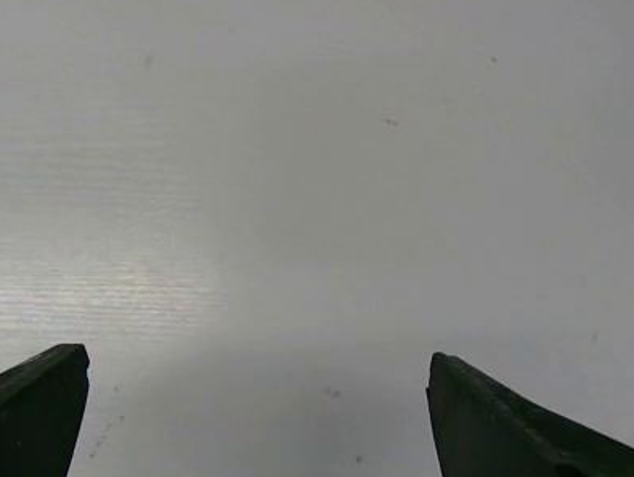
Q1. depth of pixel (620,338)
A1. 15.3 in

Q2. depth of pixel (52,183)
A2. 13.2 in

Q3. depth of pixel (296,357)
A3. 13.7 in

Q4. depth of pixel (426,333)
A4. 14.4 in

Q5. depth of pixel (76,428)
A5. 5.5 in

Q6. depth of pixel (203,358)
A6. 13.3 in

